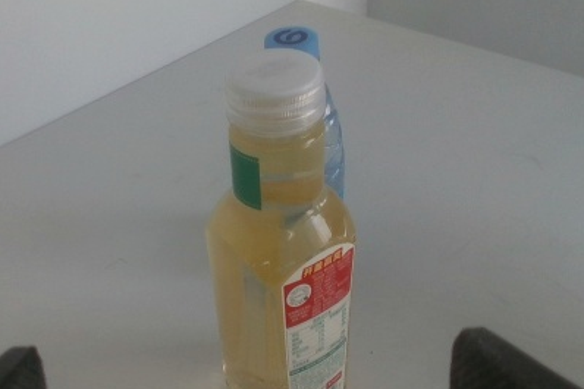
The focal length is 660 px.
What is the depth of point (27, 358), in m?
0.11
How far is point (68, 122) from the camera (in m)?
0.66
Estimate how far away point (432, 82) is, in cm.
66.2
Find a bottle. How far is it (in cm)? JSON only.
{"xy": [280, 228], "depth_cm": 27.6}
